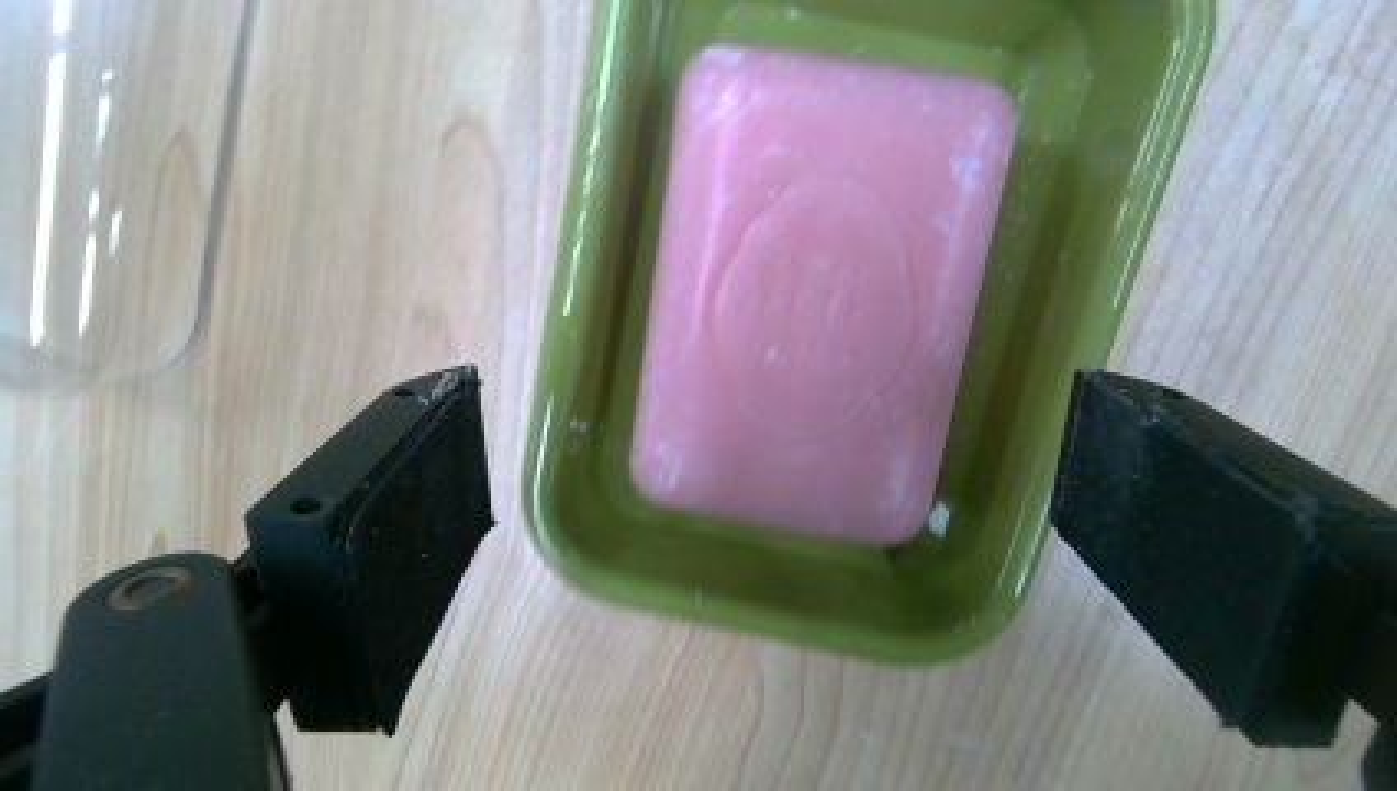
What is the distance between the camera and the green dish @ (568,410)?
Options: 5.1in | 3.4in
5.1in
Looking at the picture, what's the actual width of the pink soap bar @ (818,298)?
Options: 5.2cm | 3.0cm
5.2cm
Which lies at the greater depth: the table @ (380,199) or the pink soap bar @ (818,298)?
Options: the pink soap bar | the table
the table
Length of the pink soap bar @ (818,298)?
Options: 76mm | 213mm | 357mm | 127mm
76mm
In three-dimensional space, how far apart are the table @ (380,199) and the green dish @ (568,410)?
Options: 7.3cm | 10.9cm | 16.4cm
7.3cm
